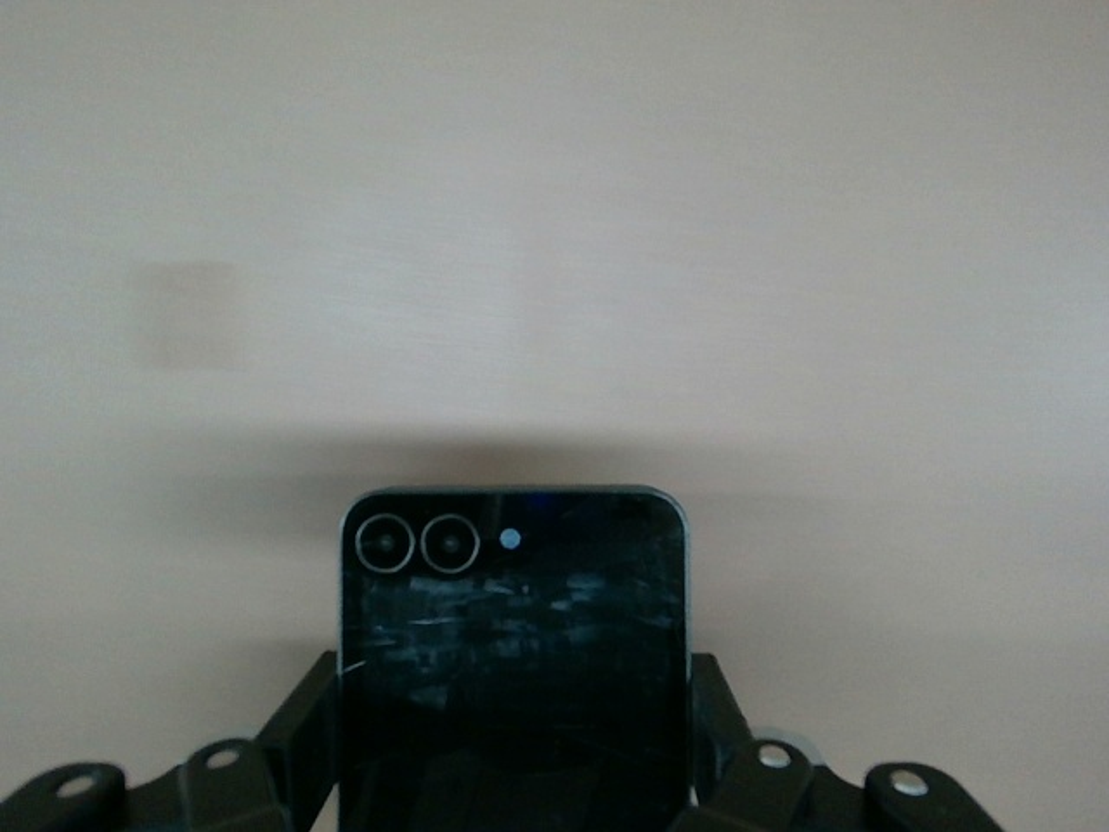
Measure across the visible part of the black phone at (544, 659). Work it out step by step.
True size ~ 6.9 cm
Edge pixels: (340, 662), (688, 658)
Size in pixels = sqrt((688 - 340)**2 + (662 - 658)**2) = 348 px
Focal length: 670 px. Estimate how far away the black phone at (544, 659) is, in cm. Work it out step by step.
Distance from the camera = focal length * true size / size in pixels = 670 * 6.9 / 348 = 13.3 cm
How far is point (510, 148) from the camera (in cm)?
18.6
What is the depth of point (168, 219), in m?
0.180
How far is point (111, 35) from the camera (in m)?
0.176
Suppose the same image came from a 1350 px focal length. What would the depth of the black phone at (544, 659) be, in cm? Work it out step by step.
Distance from the camera = focal length * true size / size in pixels = 1350 * 6.9 / 348 = 26.8 cm
